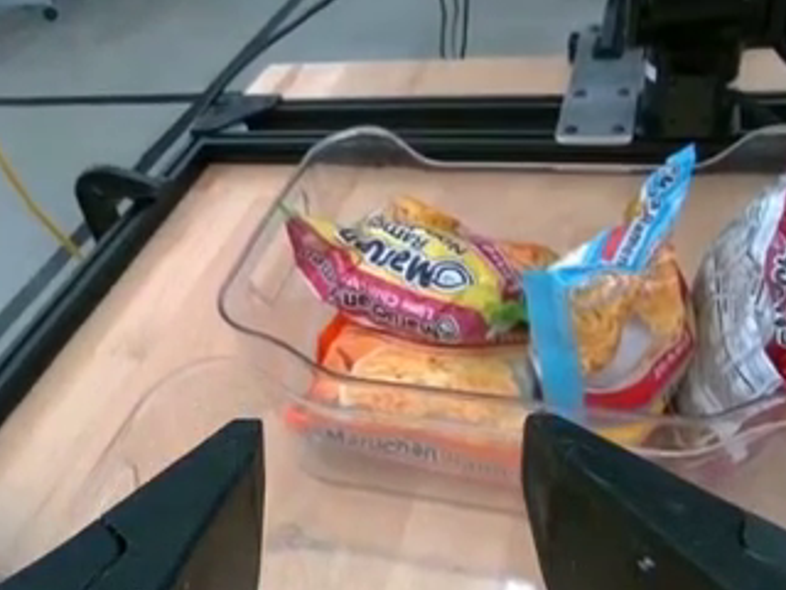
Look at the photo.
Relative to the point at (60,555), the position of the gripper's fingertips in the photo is higher.
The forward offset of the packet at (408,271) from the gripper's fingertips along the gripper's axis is 10 in.
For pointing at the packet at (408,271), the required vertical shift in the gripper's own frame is down.
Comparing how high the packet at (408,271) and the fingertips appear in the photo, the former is higher.
